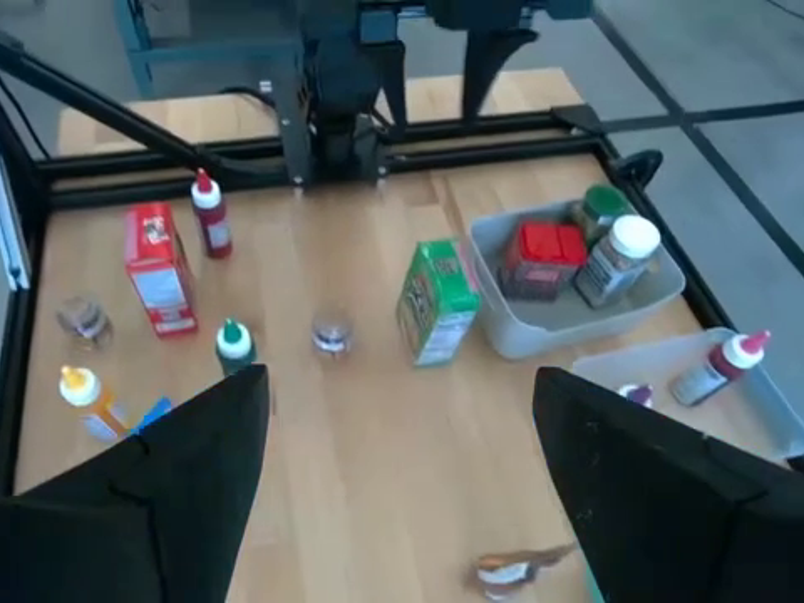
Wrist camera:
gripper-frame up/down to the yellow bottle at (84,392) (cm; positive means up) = -16.4
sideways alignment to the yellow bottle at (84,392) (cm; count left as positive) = 22.5
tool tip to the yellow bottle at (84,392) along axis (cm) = 27.8
